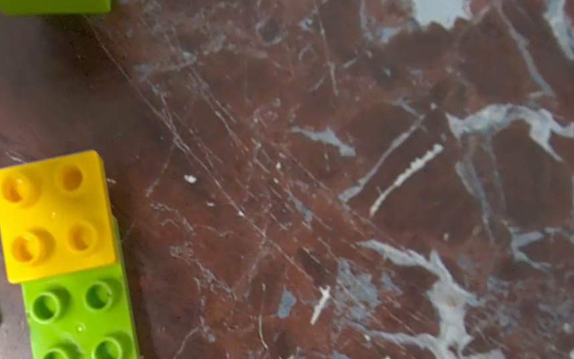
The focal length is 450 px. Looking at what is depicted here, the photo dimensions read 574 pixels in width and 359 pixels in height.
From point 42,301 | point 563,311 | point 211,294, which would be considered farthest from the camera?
point 563,311

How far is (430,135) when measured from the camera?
17.0cm

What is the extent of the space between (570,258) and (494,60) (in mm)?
67

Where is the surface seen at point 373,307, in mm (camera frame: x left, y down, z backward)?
(-27, 40, -155)

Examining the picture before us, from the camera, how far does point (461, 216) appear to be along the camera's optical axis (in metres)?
0.17

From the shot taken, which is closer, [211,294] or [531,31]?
[211,294]

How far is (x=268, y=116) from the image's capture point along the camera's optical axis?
16.0cm

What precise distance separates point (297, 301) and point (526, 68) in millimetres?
107

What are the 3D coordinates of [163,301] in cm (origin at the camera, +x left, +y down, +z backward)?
(4.1, 3.7, -14.1)

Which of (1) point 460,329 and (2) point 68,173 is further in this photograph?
(1) point 460,329

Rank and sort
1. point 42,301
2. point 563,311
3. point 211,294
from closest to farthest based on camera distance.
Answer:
point 42,301
point 211,294
point 563,311

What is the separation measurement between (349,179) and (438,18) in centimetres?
6.0

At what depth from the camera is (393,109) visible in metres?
0.17

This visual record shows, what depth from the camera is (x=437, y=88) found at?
0.571ft

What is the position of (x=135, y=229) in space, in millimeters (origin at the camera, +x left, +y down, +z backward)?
(51, 15, -144)

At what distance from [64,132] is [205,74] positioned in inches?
2.00

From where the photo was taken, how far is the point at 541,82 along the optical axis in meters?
0.18

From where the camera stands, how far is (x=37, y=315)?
0.392 feet

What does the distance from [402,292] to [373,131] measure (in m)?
0.05

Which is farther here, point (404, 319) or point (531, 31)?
point (531, 31)

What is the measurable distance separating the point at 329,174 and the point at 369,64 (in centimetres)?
3.8

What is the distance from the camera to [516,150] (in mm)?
175

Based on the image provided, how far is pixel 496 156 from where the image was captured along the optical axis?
0.569ft
